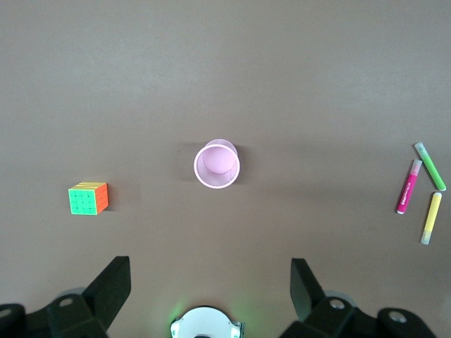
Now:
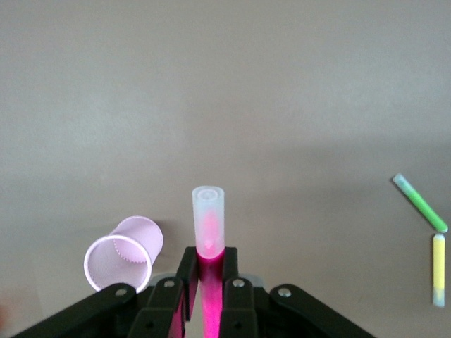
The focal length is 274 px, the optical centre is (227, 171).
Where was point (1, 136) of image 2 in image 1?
[137, 63]
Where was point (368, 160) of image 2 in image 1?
[399, 128]
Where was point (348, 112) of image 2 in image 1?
[394, 88]
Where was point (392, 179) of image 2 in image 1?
[414, 145]
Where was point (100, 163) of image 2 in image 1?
[203, 95]
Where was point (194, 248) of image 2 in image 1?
on the gripper
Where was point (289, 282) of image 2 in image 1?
[321, 207]
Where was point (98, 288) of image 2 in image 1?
[200, 179]
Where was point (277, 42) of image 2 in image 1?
[354, 25]
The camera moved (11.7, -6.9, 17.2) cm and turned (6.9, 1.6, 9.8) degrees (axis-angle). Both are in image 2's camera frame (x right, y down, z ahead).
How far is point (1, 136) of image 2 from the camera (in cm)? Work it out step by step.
In image 1: (137, 63)
Lens distortion: small
With the camera's turn undone = (137, 63) rotated by (-6.9, -1.6, -9.8) degrees = (118, 115)
Shift in x = 118 - 1 = 117 px
Pixels from centre = 118 - 227 = -109 px
Depth = (focal length * move right - pixels from centre * move ahead) / shift = (274 * 11.7 - (-109) * 17.2) / 117 = (3205.8 - (-1874.8)) / 117 = 5080.6 / 117 = 43.4 cm
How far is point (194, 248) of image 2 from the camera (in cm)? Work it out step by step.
In image 1: it moves with the camera, so can't triangulate
Depth: about 16.1 cm
